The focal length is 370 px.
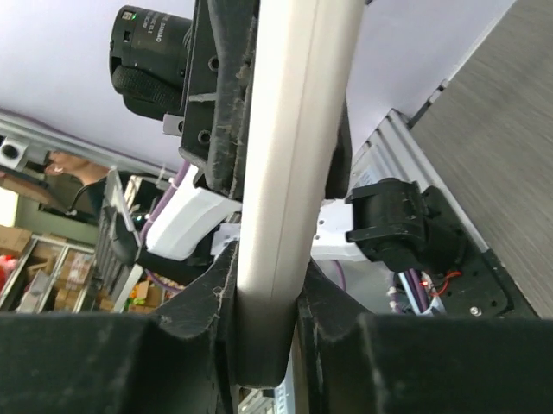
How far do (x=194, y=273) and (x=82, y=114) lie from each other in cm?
36.8

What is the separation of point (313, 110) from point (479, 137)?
0.490 meters

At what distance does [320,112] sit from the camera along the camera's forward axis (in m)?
0.068

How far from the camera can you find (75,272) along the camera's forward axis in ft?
11.665

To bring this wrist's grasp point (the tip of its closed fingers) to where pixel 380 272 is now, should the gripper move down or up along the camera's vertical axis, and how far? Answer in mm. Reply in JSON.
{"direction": "down", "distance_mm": 82}

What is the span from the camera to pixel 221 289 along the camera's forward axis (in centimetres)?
9.3

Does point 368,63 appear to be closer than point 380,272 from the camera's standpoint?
No

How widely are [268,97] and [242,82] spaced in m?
0.042

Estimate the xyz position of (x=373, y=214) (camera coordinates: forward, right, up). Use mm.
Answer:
(392, 102, -8)

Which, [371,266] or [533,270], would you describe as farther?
[371,266]

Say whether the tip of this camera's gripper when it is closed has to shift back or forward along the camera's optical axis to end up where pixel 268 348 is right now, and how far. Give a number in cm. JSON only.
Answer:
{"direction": "back", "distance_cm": 5.1}

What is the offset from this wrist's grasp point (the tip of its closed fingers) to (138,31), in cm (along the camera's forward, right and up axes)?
(7.1, -7.8, 12.2)

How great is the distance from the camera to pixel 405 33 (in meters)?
0.585

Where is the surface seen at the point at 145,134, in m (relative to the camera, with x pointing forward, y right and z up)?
(0.664, -0.233, 0.130)

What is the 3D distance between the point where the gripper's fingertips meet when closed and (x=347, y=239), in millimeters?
255

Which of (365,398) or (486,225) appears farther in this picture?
(486,225)

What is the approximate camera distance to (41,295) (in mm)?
3330

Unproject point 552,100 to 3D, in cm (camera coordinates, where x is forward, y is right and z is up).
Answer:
(40.7, 30.3, 11.7)

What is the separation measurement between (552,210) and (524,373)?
42.5 centimetres

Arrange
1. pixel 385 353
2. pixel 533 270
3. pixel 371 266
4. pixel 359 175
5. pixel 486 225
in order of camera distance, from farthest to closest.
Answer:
pixel 359 175
pixel 371 266
pixel 486 225
pixel 533 270
pixel 385 353

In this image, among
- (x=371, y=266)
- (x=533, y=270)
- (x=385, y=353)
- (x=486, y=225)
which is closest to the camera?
(x=385, y=353)

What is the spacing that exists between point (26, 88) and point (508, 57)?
71.3 cm

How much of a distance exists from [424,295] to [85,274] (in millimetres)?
3729

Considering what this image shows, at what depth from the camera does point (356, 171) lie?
72.1 cm

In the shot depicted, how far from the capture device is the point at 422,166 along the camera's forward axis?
1.837 feet

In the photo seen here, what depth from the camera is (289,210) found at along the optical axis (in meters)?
0.078

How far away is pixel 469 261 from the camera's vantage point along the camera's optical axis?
0.426m
